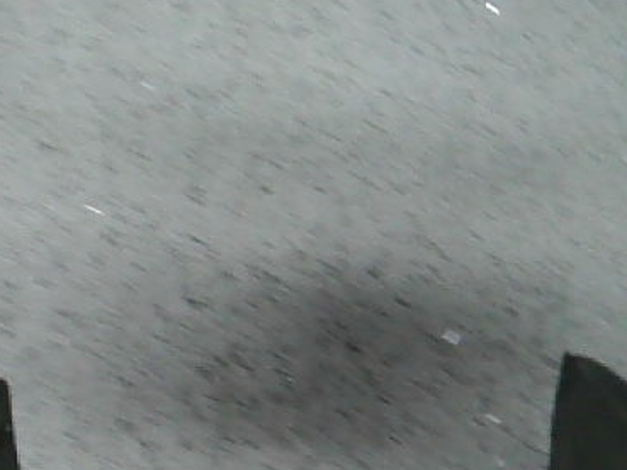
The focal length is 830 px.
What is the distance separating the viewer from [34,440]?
26.6 centimetres

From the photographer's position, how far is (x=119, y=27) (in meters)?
0.302

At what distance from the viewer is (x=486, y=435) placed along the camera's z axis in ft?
0.981

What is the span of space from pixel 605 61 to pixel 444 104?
73mm

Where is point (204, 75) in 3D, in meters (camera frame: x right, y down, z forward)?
(-0.040, -0.059, 0.305)

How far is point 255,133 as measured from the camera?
305mm

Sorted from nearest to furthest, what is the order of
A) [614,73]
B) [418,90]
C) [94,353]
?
[94,353], [418,90], [614,73]

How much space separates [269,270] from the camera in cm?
29.5

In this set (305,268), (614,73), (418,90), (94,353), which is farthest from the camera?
(614,73)

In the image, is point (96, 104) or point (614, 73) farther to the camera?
point (614, 73)

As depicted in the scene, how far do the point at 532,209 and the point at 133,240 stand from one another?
150 mm

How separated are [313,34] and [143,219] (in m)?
0.097

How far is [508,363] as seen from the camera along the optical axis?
0.307 meters

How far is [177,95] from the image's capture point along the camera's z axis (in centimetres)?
30.1

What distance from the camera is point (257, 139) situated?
0.998 ft

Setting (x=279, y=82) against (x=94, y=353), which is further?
(x=279, y=82)

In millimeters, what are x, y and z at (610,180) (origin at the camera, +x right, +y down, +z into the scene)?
(115, -21, 332)

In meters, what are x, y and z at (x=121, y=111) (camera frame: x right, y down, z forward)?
(-0.069, -0.044, 0.295)

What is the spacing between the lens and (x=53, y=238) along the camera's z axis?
281 mm

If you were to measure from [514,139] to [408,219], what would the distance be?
2.17 inches

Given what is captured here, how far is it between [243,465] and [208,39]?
0.153 m

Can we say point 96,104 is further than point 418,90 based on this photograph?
No

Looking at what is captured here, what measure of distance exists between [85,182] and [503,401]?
16.6 cm
